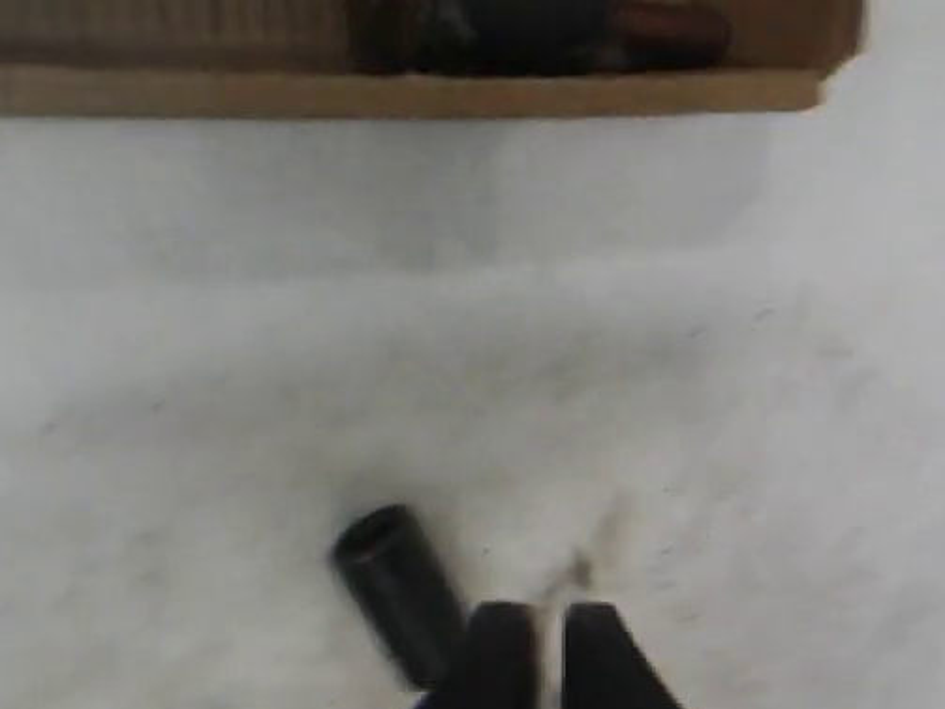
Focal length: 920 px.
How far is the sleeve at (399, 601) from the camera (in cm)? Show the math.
True size ≈ 1.8 cm
Endpoints: (366, 620), (445, 575)
Apparent size = √((445 − 366)² + (620 − 575)²) = 91 px
Distance = focal length × true size / apparent size = 920 × 1.8 / 91 = 18.2 cm
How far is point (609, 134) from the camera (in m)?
0.205
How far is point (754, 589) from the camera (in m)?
0.247
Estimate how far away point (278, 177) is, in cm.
17.7
